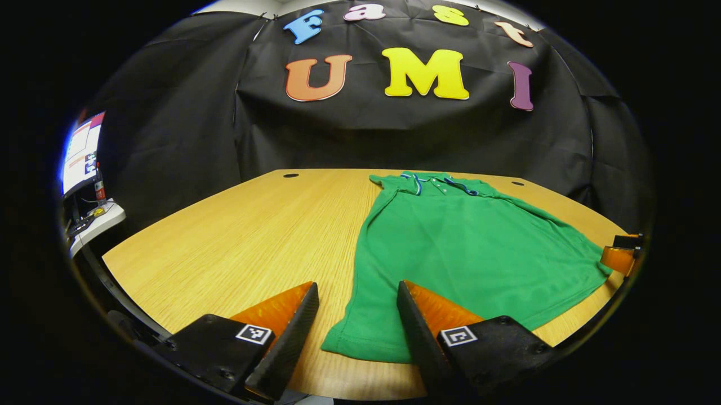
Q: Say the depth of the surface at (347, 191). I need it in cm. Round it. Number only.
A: 39
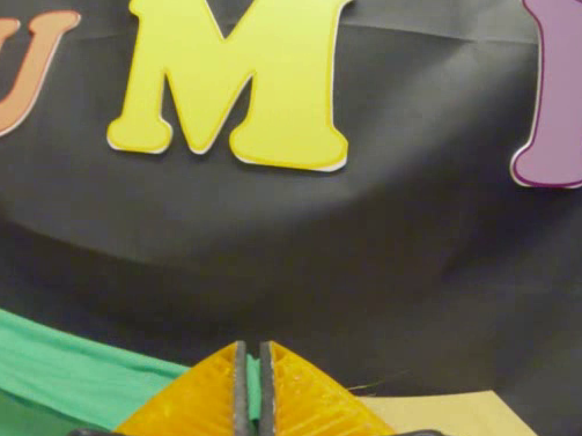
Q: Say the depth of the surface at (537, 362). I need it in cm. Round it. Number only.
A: 43
